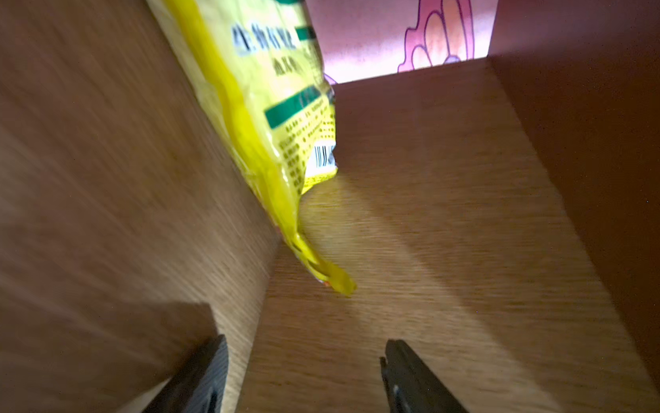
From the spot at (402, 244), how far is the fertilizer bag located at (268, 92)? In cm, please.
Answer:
approximately 9.4 centimeters
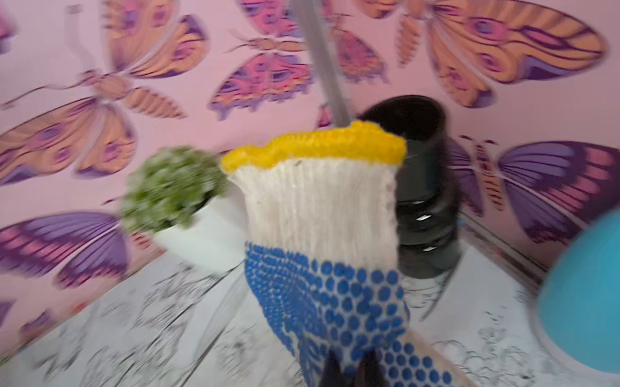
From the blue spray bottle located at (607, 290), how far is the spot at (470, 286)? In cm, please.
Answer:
approximately 13.8 centimeters
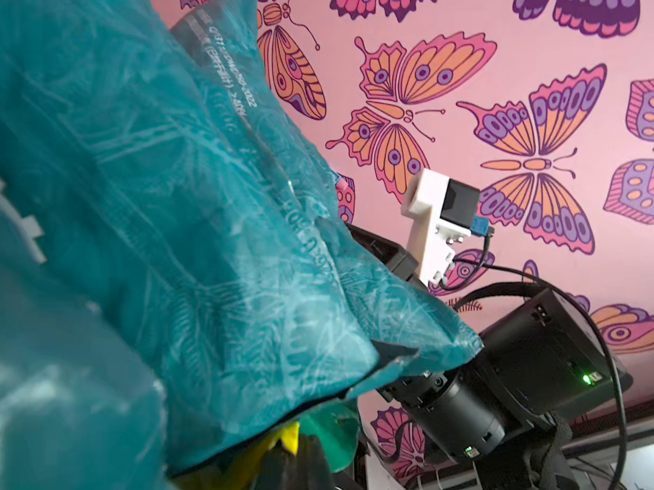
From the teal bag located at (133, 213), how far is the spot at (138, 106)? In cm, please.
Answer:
approximately 2.2 centimeters
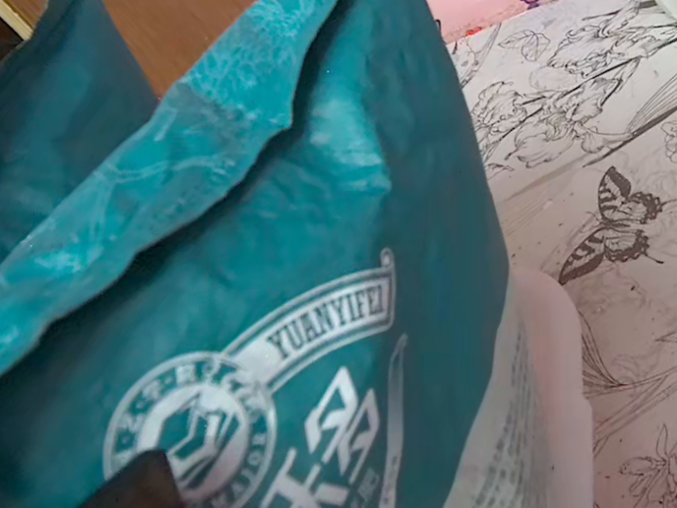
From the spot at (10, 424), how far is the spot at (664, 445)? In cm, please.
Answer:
approximately 29.2 centimeters
